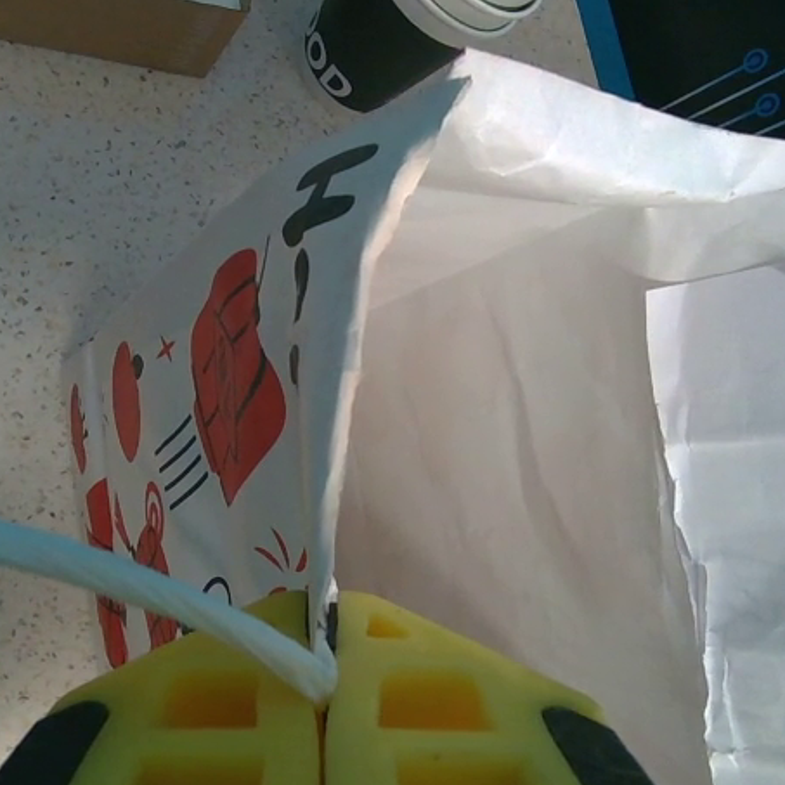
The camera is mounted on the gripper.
What distance is the paper bag at (238, 415) from the robot's fingertips? Answer: around 3.5 cm
